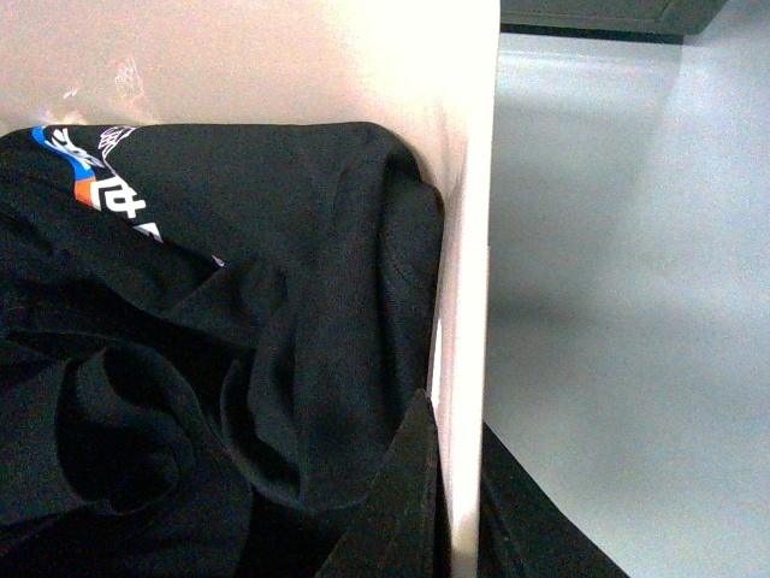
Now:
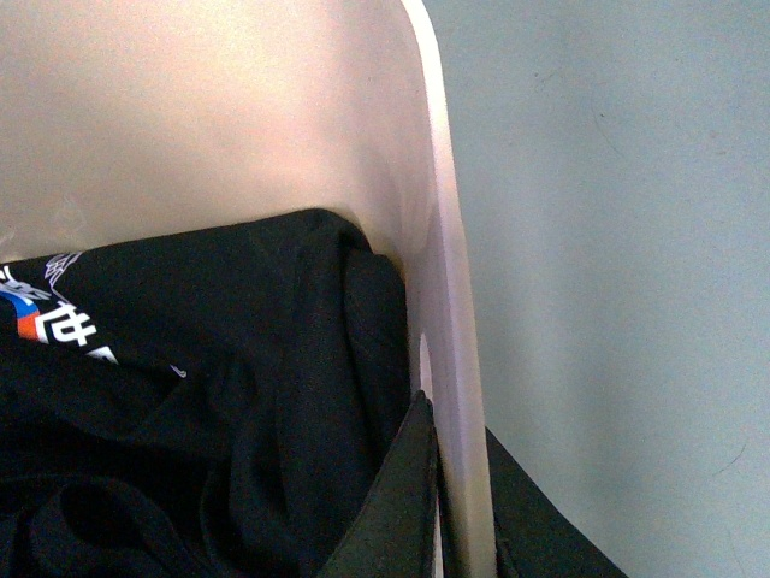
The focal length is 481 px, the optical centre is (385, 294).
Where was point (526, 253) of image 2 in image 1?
[567, 159]
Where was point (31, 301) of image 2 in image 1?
[89, 166]
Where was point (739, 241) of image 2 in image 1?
out of view
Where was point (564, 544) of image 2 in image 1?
on the gripper
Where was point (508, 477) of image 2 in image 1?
on the gripper
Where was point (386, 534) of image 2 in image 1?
on the gripper
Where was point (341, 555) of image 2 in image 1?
on the gripper
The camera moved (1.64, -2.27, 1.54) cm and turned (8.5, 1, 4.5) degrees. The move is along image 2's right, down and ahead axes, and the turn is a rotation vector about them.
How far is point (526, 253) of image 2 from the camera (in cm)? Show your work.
Match in image 1: (567, 159)
Lens distortion: small
Without the rotation = (567, 159) rotated by (-8.5, -1, -4.5) degrees = (544, 221)
Shift in y = 221 - 253 = -32 px
Pixels from centre = 221 - 294 = -73 px
Depth = (focal length · move down - pixels from centre · move ahead) / shift = (481 · (-2.27) - (-73) · 1.54) / (-32) = (-1091.87 - (-112.42)) / (-32) = -979.45 / (-32) = 30.6 cm
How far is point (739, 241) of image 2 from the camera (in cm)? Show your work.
Match in image 1: out of view, so can't triangulate
Depth ≈ 28.5 cm
